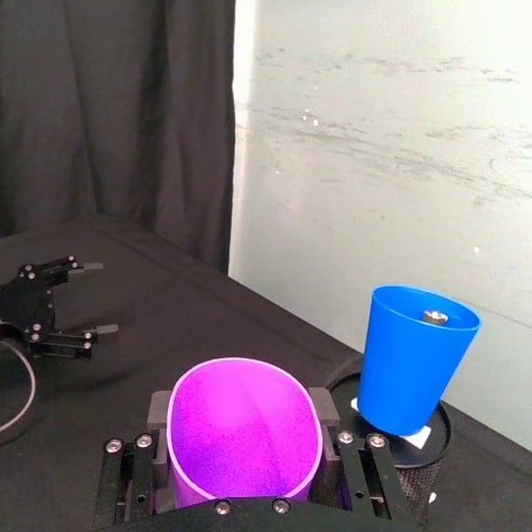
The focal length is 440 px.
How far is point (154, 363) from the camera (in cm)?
49.8
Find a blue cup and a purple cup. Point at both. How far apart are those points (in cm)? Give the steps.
Blue cup: pixel (413, 353), depth ≈ 25.4 cm
Purple cup: pixel (244, 426), depth ≈ 16.5 cm
Offset in the image plane ≈ 10.6 cm
Depth offset = 25.4 - 16.5 = 8.9 cm
Distance = √(offset in the image plane² + depth offset²) = √(10.6² + 8.9²) = 13.8 cm
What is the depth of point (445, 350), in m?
0.248
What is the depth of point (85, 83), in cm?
77.6
